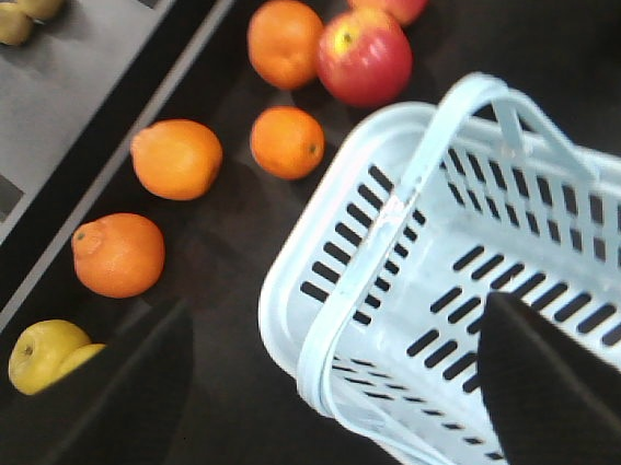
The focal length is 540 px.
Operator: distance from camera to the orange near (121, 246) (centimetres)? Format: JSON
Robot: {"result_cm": 56.6}
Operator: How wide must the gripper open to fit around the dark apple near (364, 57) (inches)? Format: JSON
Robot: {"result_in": 3.6}
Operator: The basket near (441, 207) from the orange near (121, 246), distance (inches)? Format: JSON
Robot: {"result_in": 13.1}
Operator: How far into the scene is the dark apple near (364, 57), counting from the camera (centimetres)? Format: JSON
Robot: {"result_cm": 50.2}
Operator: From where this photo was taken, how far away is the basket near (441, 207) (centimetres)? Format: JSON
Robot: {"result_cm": 46.2}
